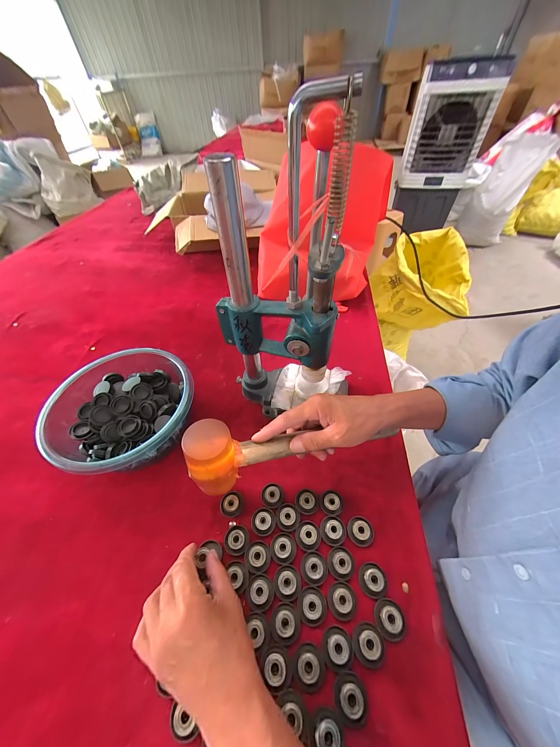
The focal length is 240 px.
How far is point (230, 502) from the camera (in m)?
0.342
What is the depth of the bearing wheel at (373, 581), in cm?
29.3
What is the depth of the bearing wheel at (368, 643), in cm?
26.0
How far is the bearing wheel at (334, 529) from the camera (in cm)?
32.6
